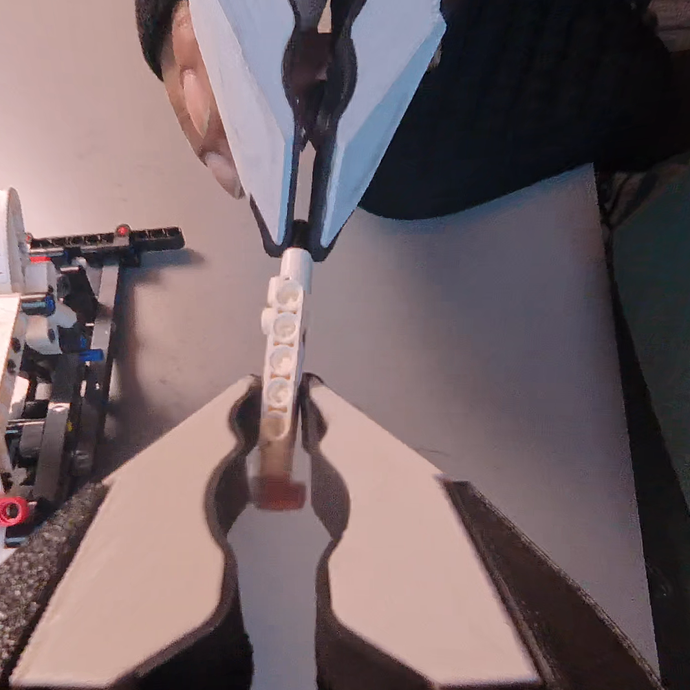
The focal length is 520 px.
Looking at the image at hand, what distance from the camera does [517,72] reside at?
11.88 inches

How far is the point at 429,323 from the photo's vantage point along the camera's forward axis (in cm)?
25.5

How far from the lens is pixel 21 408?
8.15 inches

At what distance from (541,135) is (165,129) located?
196 mm

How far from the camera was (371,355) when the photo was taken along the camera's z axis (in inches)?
9.67

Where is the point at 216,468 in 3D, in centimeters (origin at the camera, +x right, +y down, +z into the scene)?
(-2.5, 2.4, 9.4)

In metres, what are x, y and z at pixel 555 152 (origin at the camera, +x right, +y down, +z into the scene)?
(0.099, -0.088, 0.288)

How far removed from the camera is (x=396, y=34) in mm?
143

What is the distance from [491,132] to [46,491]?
0.837ft

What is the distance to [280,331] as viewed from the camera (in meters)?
0.129

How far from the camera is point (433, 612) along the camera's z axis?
0.069 metres

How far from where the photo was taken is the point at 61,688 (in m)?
0.053

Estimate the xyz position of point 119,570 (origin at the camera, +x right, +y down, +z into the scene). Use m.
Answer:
(-0.034, 0.034, 0.070)

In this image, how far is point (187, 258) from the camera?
268mm
